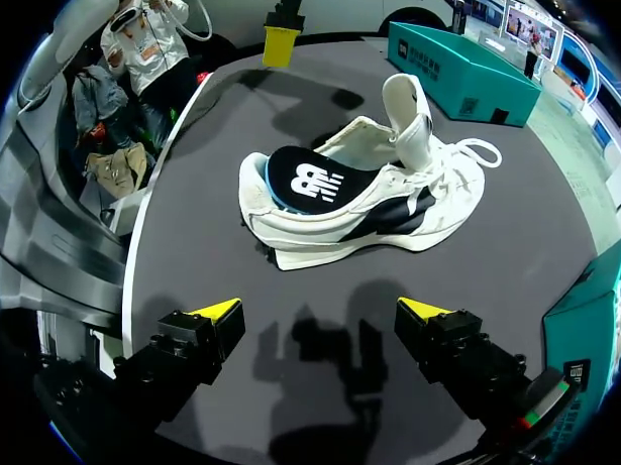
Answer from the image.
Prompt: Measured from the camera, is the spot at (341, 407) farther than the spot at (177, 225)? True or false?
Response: False.

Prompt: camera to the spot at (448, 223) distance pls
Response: 0.196 m.

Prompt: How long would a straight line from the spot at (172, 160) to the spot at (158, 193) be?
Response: 0.086 m.

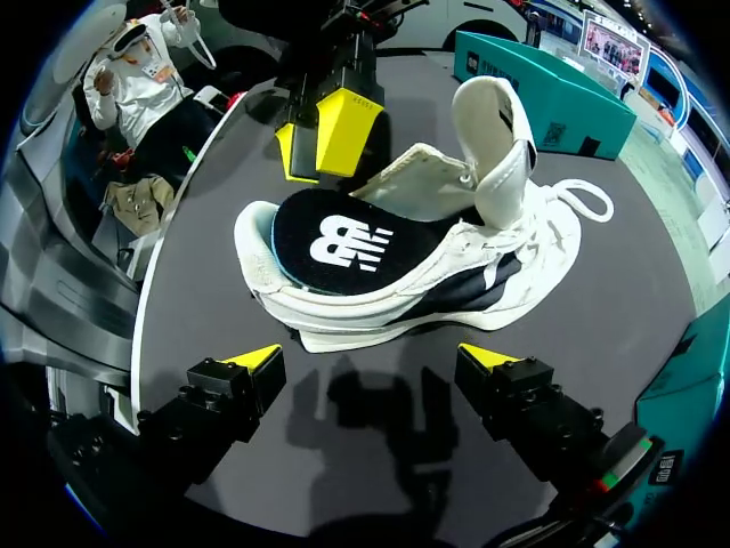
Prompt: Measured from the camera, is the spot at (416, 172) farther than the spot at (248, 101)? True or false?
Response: False.

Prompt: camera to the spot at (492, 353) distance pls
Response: 0.090 m.

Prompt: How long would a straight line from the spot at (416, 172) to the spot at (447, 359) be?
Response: 0.143 m.

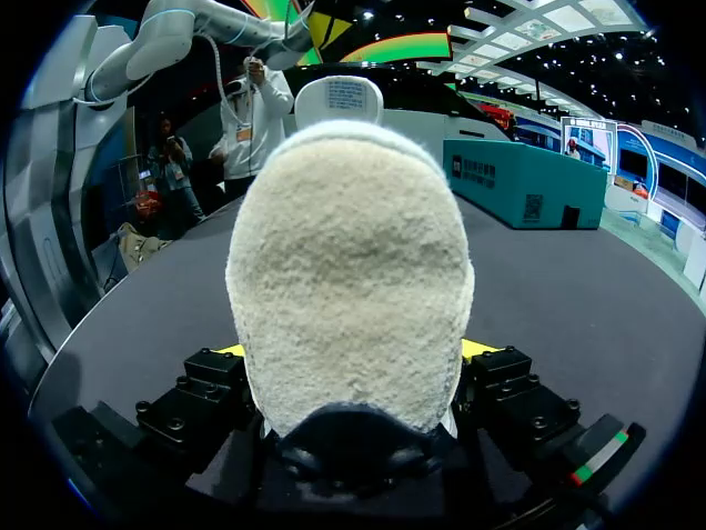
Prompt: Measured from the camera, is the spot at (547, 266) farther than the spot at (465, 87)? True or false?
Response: False.

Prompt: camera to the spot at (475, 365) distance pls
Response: 0.071 m.

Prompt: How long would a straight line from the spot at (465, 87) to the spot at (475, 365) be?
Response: 5.137 m.

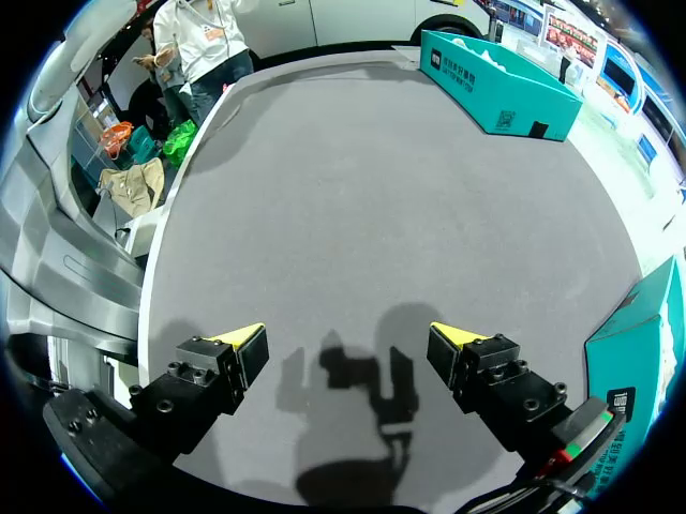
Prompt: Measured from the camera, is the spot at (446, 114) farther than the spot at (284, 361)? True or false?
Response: True.

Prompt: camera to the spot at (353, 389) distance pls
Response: 0.187 m.

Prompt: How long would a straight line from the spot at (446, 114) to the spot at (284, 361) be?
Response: 0.499 m.

